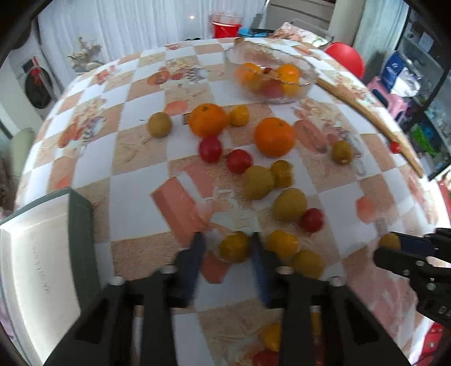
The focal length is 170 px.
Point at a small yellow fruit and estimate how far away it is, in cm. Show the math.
Position in the image: (234, 246)
Edge pixels: (233, 232), (233, 263)
Apparent size = 263 − 232 = 31 px
Real size ≈ 2.1 cm
Distance = focal length × real size / apparent size = 170 × 2.1 / 31 = 11.5 cm
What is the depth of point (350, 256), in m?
0.121
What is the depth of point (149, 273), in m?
0.113
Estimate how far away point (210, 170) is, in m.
0.152
